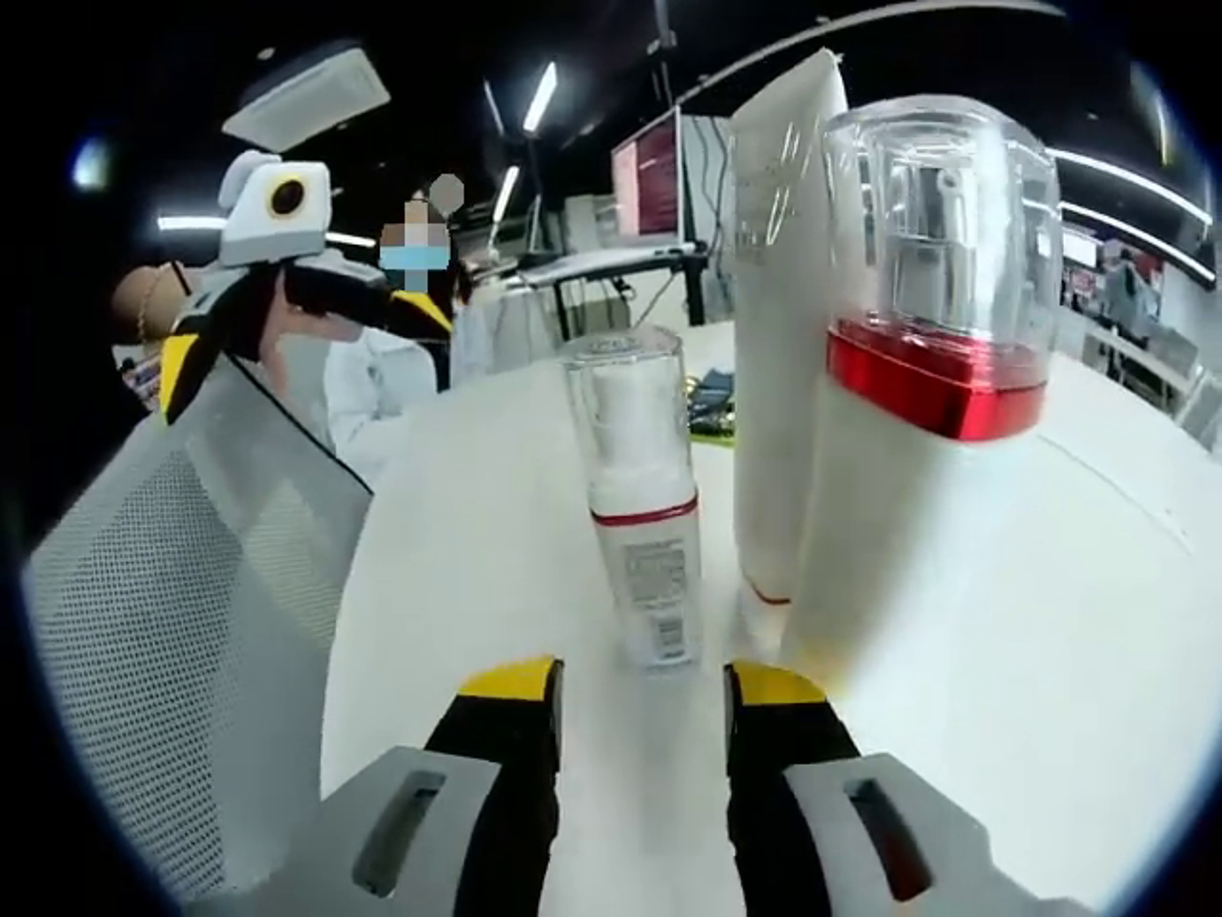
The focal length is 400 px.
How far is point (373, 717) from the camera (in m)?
0.13
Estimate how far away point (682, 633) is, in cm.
12.7
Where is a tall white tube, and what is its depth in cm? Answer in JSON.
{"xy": [781, 323], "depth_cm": 8.7}
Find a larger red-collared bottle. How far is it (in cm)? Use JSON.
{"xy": [921, 411], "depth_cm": 4.7}
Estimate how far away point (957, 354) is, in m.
0.04
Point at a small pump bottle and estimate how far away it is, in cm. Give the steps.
Position in the image: (640, 499)
Endpoints: (588, 509), (696, 491)
Size in the image = √((696 − 588)² + (509 − 491)²) = 109 px
Physical size ≈ 2.8 cm
Depth = focal length × physical size ÷ size in the image = 400 × 2.8 ÷ 109 = 10.3 cm
